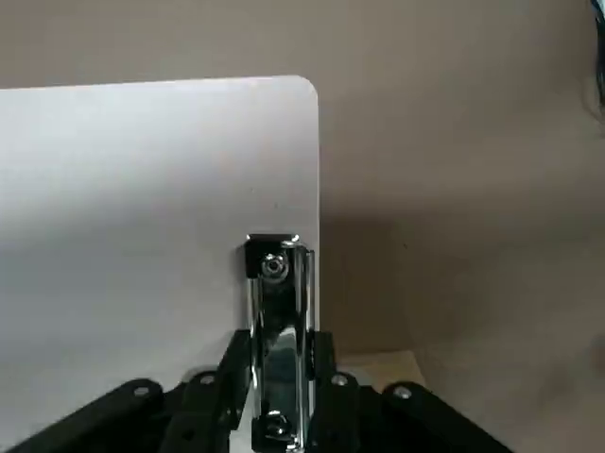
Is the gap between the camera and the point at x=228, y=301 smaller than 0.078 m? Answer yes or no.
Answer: No
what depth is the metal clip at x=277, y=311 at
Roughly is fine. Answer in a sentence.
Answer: The depth of the metal clip at x=277, y=311 is 14 cm.
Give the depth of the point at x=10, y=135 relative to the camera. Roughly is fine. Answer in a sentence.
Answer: In this image, the depth of the point at x=10, y=135 is roughly 16 cm.
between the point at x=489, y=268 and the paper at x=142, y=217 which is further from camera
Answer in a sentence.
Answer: Depth comparison of the point at x=489, y=268 and the paper at x=142, y=217: the farther is the point at x=489, y=268.
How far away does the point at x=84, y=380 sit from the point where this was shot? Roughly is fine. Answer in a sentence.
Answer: Seen from the camera, the point at x=84, y=380 lies at a depth of 18 cm.
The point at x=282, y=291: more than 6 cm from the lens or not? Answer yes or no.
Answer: Yes
